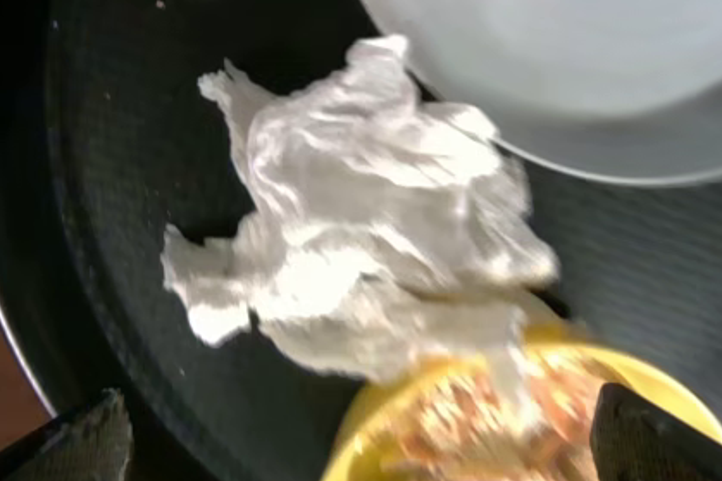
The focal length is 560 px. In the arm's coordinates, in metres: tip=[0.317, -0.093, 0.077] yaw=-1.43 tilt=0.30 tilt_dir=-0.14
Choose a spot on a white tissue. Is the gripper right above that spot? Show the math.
White tissue: pixel (374, 261)
Spot straight below the gripper: (348, 314)
Offset right in the picture ≈ 0.005 m
Offset up in the picture ≈ 0.016 m
Picture right, in the arm's axes = (cos(yaw), sin(yaw)) = (cos(-1.43), sin(-1.43)) = (0.140, -0.990)
Picture up, in the arm's axes = (-sin(yaw), cos(yaw)) = (0.990, 0.140)
Move = offset right · picture right + offset up · picture up = 0.005 · (0.140, -0.990) + 0.016 · (0.990, 0.140) = (0.017, -0.003) m
New position = tip + move = (0.317, -0.093) + (0.017, -0.003) = (0.334, -0.096) m
Length of the move = √(0.017² + (-0.003)²) = 0.017 m
Lined up (within 0.02 m)? 0.017 < 0.02, so yes
